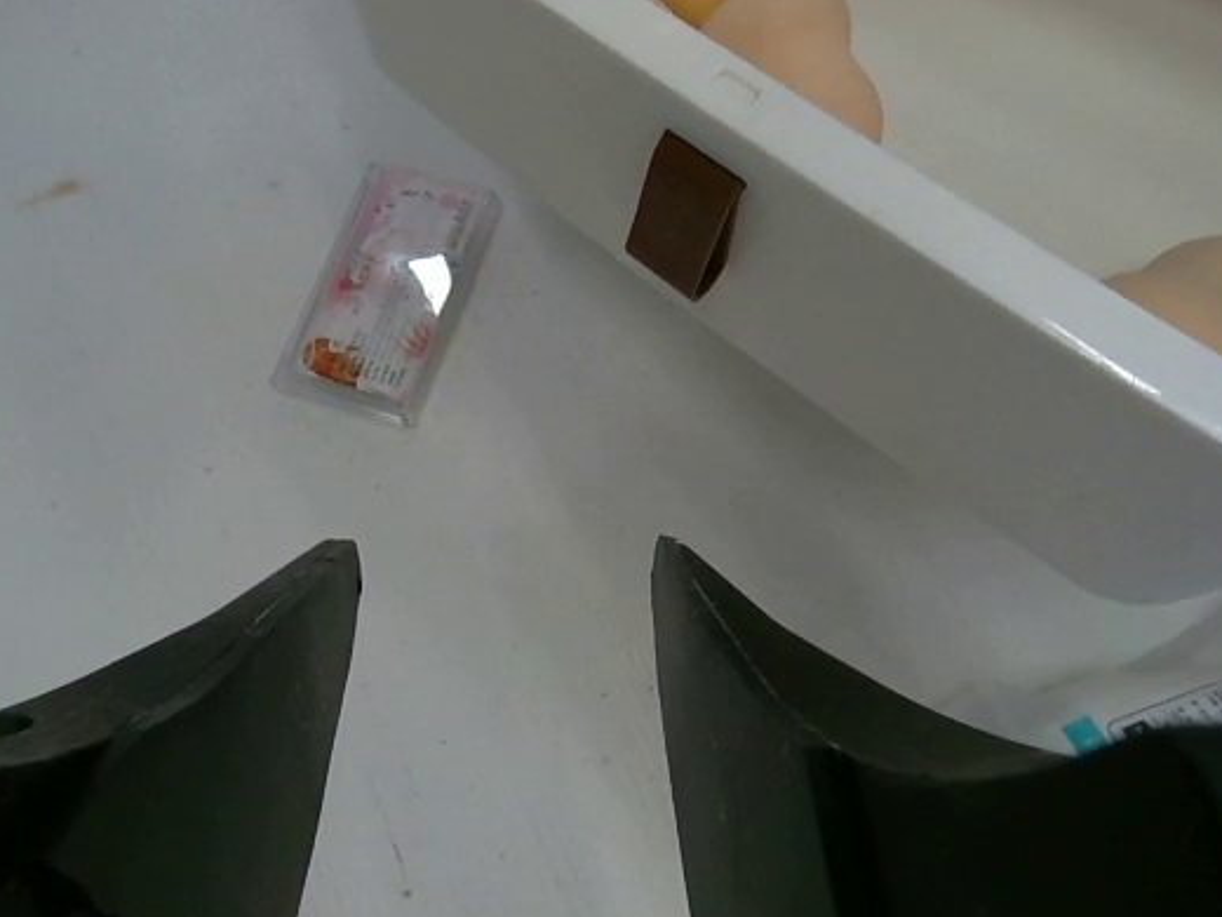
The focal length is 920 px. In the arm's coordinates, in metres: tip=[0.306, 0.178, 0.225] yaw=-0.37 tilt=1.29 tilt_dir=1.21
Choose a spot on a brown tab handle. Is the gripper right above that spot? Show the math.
Brown tab handle: pixel (689, 201)
Where the gripper would land: (531, 729)
Gap right in the image ≈ 0.036 m
Gap up in the image ≈ 0.079 m
Image right, in the arm's axes = (cos(yaw), sin(yaw)) = (cos(-0.37), sin(-0.37)) = (0.932, -0.362)
Image up, in the arm's axes = (-sin(yaw), cos(yaw)) = (0.362, 0.932)
Move = gap right × image right + gap up × image up = 0.036 × (0.932, -0.362) + 0.079 × (0.362, 0.932) = (0.062, 0.061) m
New position = tip + move = (0.306, 0.178) + (0.062, 0.061) = (0.368, 0.239) m
Length of the move = √(0.062² + 0.061²) = 0.087 m
Lined up (within 0.02 m)? 0.087 ≥ 0.02, so no
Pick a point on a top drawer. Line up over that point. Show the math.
Top drawer: pixel (1075, 55)
Where the gripper would land: (531, 729)
Gap right in the image ≈ 0.145 m
Gap up in the image ≈ 0.152 m
Image right, in the arm's axes = (cos(yaw), sin(yaw)) = (cos(-0.37), sin(-0.37)) = (0.932, -0.362)
Image up, in the arm's axes = (-sin(yaw), cos(yaw)) = (0.362, 0.932)
Move = gap right × image right + gap up × image up = 0.145 × (0.932, -0.362) + 0.152 × (0.362, 0.932) = (0.190, 0.089) m
New position = tip + move = (0.306, 0.178) + (0.190, 0.089) = (0.496, 0.267) m
Length of the move = √(0.190² + 0.089²) = 0.210 m
Lined up before moving (within 0.02 m)? 0.210 ≥ 0.02, so no
